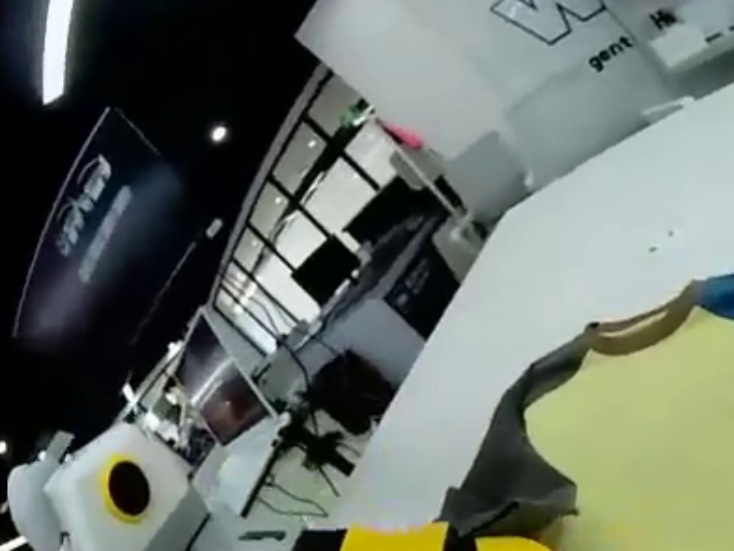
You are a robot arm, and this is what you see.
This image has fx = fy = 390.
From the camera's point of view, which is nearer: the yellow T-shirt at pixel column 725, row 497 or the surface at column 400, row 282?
the yellow T-shirt at pixel column 725, row 497
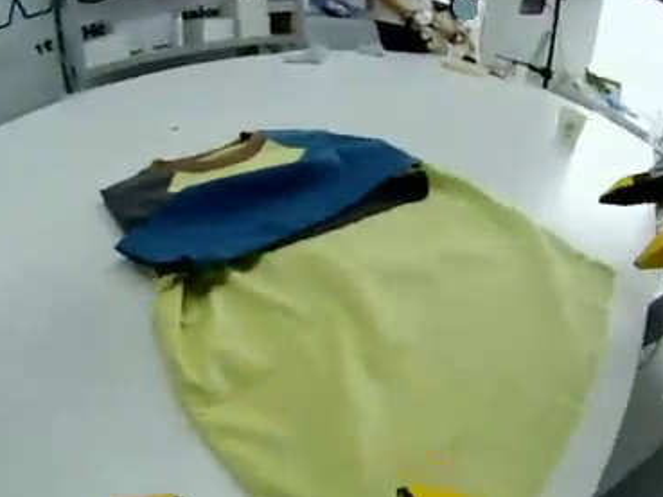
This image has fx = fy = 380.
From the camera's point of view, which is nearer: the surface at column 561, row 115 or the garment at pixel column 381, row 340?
the garment at pixel column 381, row 340
